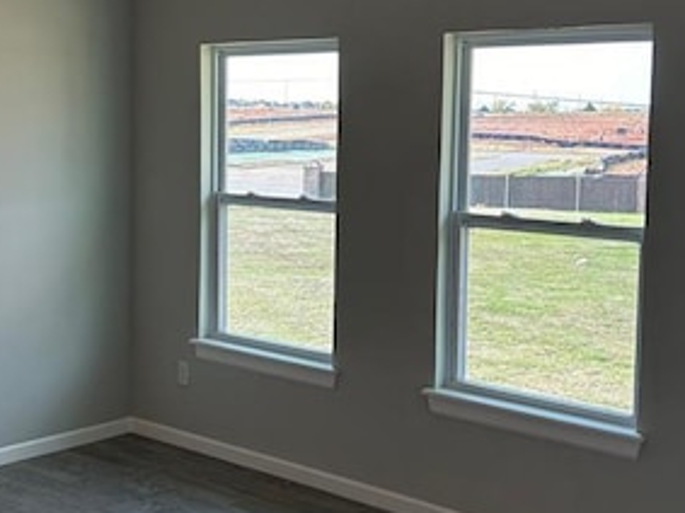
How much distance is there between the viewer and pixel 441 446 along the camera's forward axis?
4420 millimetres

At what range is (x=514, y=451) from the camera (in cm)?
422

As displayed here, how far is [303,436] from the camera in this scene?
4.90 m

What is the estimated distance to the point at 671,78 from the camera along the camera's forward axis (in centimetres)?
374

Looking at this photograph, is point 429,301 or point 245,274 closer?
point 429,301

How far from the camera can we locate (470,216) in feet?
14.2

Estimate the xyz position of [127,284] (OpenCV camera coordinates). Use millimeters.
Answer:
(-1120, 145, 5520)

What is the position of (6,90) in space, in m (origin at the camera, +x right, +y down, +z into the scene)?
(-1.55, -0.76, 4.83)

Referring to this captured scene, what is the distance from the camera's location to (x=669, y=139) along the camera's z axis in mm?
3765

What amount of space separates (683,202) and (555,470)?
1111 mm

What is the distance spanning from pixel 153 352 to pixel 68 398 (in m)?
0.49

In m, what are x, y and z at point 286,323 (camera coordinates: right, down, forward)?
(-0.27, 0.31, 5.06)

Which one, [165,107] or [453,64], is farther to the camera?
[165,107]

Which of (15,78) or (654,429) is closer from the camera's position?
(654,429)

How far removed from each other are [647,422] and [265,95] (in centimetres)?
227

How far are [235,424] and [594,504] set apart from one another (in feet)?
5.97

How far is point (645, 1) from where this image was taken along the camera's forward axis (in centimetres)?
378

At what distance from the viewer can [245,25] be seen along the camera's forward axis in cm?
491

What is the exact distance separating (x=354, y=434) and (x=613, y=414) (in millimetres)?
1162

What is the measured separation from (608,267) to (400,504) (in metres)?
1.34

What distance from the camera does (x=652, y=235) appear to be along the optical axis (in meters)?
3.83
